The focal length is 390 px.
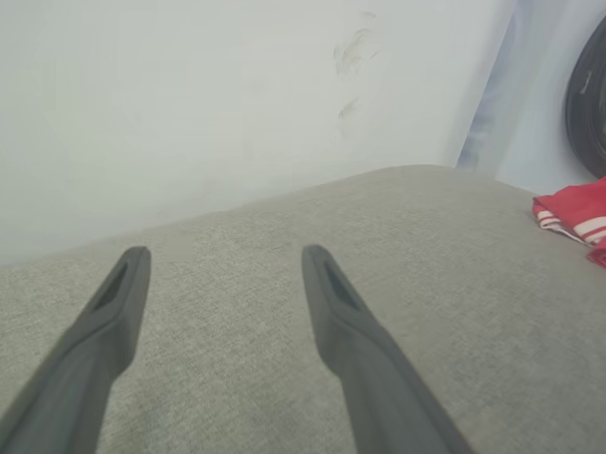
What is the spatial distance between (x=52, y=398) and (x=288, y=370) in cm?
12.8

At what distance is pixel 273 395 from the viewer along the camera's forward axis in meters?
0.16

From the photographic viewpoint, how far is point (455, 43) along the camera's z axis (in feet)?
2.65

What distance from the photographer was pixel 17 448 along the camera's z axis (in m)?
0.05

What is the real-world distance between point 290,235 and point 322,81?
0.39m

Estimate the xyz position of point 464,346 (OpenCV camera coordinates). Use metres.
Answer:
(0.082, 0.061, 0.210)

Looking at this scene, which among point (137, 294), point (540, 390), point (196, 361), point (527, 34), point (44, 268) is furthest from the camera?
point (527, 34)

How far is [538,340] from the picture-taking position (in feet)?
0.74

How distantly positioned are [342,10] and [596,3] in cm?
58.6

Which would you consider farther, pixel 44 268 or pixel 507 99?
pixel 507 99

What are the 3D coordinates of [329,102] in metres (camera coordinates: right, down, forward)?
(0.041, -0.203, 0.640)

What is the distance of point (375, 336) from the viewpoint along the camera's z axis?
77 millimetres

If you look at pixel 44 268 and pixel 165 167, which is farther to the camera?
pixel 165 167

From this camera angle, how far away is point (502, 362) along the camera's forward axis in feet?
0.67

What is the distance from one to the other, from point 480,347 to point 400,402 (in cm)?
16.9

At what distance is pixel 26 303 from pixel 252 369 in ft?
0.44

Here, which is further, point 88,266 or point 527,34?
point 527,34

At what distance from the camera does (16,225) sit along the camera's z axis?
14.38 inches

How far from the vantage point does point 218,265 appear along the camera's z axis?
0.25m

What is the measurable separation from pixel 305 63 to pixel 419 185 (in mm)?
263

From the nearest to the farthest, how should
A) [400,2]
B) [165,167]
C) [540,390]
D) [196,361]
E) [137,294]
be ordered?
[137,294] → [196,361] → [540,390] → [165,167] → [400,2]

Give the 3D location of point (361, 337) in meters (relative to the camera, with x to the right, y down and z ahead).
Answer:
(0.011, 0.021, 0.076)

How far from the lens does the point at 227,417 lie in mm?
150
